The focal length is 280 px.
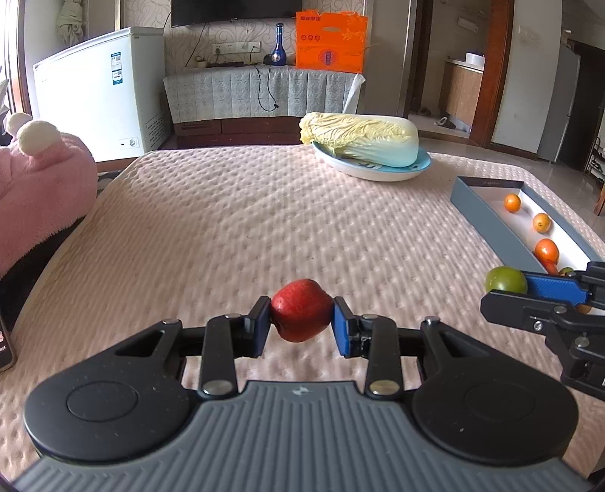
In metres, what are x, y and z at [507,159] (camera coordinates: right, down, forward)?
(2.012, -0.755, 2.136)

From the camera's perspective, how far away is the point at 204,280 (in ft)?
0.81

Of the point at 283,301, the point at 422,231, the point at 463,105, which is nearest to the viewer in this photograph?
the point at 283,301

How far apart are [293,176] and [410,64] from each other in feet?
6.57

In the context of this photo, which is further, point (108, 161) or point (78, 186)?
point (108, 161)

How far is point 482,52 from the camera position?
2513 mm

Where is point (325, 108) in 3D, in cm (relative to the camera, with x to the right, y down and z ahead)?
(14.7, -79.4, 160.6)

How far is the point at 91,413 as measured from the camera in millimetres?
40

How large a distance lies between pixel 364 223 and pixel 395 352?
0.26 m

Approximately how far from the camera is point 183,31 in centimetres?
150.8

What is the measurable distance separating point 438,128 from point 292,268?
2.96 metres

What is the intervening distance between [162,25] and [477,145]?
296.7cm

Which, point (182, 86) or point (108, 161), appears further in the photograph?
point (182, 86)

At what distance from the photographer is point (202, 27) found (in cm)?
151.4

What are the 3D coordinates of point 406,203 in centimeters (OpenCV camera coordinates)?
(14.6, -4.8, 37.1)

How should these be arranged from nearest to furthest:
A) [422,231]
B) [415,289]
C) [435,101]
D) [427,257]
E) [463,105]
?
[415,289]
[427,257]
[422,231]
[463,105]
[435,101]

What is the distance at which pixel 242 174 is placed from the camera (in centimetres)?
41.4

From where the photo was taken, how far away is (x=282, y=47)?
1.58 metres

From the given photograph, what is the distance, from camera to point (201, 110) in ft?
5.12

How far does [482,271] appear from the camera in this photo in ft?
0.87

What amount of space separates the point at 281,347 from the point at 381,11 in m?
2.23

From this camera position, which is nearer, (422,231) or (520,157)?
(422,231)

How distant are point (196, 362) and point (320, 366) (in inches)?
3.55
